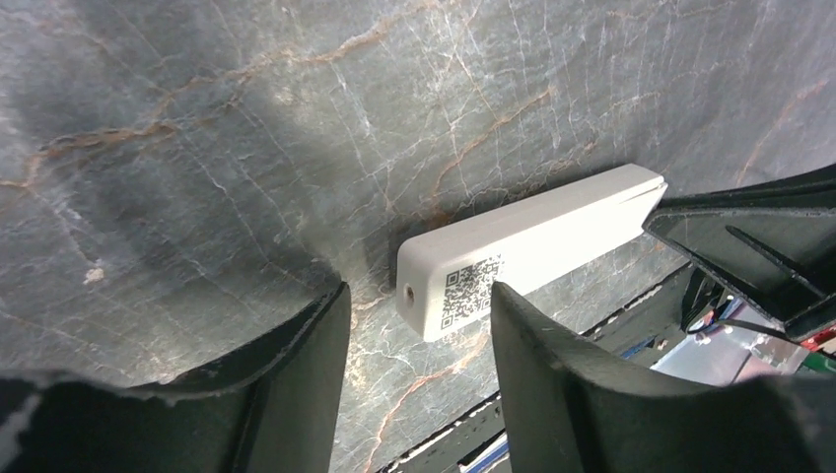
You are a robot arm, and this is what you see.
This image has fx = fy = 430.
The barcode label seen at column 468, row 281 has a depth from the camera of 150 mm.
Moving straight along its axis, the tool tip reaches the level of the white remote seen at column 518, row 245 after 17 mm.
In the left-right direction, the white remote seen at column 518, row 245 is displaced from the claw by 37 mm right.
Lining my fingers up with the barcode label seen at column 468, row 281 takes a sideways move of 17 mm right.
